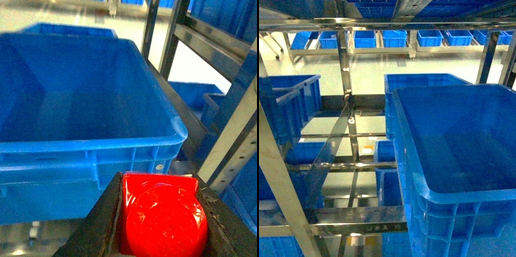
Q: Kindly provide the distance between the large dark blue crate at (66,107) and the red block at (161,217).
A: 56.0 cm
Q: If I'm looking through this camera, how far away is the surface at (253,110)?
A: Close to 35.2 cm.
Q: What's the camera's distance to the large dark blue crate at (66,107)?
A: I'd estimate 59.1 cm.
